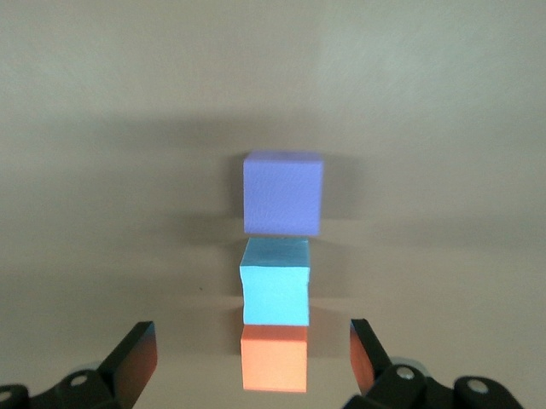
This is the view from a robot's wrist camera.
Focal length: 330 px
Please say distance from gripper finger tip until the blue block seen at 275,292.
Around 119mm, I'd say.
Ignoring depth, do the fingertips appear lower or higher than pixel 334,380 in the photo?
The fingertips are higher in the photo.
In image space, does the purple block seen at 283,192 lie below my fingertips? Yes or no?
No.
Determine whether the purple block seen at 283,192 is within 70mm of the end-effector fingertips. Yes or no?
no
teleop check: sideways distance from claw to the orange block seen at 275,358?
Close to 12mm right.
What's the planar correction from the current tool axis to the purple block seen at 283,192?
Move 18mm right and 59mm up.
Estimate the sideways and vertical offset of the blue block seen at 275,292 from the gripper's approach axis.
Move the gripper 12mm right and 28mm down.
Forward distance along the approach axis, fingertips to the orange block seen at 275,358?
129mm or so.
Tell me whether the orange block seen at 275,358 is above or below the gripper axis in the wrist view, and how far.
Approximately 97mm down.
